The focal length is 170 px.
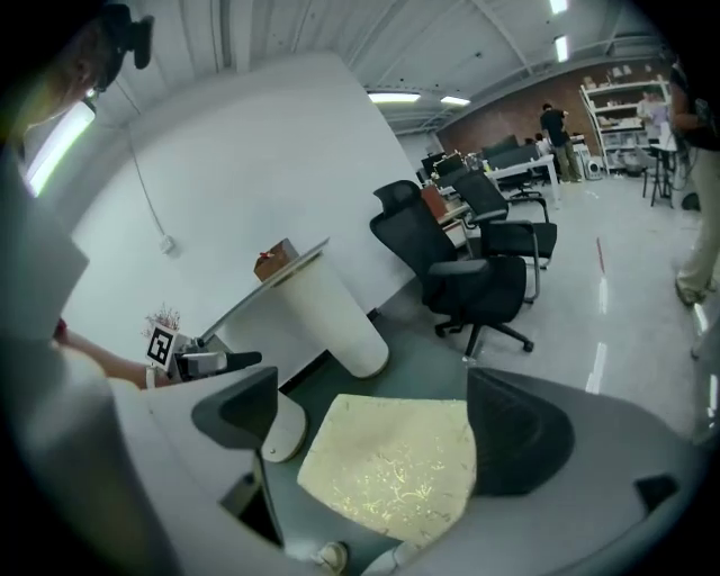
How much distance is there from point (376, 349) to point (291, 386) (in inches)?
30.15

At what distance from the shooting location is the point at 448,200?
3398mm

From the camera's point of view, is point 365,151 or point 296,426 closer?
point 296,426

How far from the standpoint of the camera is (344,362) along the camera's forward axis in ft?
2.837

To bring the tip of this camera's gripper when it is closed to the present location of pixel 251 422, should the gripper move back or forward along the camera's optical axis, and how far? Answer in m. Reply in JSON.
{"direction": "back", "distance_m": 0.056}

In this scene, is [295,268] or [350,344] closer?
[295,268]

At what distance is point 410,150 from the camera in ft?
13.313

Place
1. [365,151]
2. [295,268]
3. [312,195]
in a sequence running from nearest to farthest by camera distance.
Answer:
[295,268], [312,195], [365,151]

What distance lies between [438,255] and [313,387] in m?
1.189

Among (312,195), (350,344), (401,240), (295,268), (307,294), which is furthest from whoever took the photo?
(312,195)

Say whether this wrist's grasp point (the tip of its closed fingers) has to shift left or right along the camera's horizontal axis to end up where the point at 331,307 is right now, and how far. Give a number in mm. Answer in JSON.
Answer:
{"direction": "left", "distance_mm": 152}

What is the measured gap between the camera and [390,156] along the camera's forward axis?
128.9cm

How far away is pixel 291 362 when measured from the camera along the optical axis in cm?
110.1

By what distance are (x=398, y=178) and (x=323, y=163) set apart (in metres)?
0.672

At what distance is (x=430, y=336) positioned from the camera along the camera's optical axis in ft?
4.157

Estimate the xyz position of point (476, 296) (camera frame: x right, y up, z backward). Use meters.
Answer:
(0.555, -0.053, -0.775)

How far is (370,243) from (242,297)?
0.984m

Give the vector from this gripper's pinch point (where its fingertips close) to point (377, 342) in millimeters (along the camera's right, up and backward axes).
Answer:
(63, -258, -798)

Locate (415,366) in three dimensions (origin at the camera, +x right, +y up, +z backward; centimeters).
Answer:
(25.2, -41.8, -81.9)

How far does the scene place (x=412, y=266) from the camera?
0.898 meters

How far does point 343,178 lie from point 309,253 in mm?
863

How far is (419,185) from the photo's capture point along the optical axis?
57.47 inches

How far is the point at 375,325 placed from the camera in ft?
4.269

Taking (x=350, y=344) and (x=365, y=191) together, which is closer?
(x=350, y=344)

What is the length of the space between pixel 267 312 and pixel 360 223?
90.9cm

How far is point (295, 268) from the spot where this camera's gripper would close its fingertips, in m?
0.574

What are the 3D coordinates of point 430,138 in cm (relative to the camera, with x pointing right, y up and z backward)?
(207.8, 485.8, -436.1)
